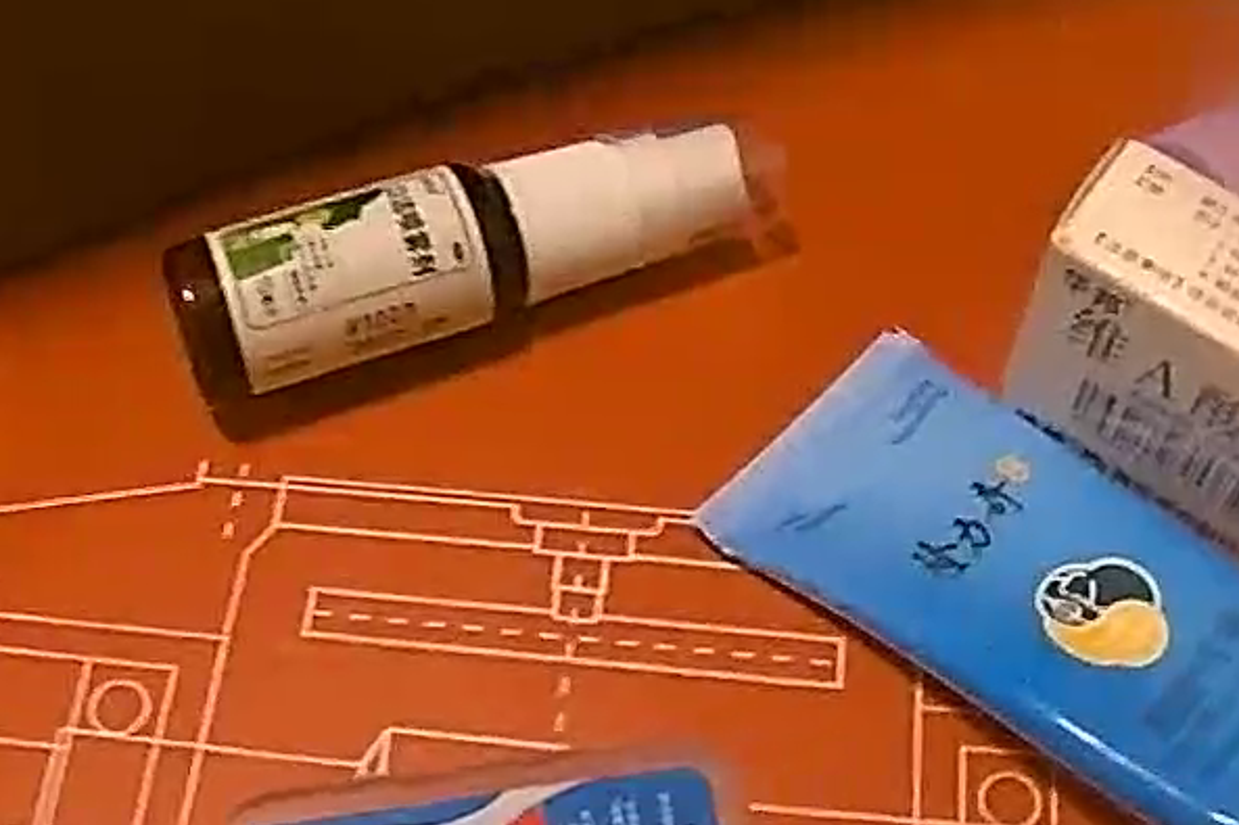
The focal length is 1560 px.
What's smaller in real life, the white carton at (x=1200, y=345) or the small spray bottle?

The small spray bottle

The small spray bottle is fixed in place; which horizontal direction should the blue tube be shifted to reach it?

Left

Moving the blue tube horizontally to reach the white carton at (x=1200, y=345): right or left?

Right

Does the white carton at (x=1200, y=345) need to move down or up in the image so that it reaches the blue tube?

Down

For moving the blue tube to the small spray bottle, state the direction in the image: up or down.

Up

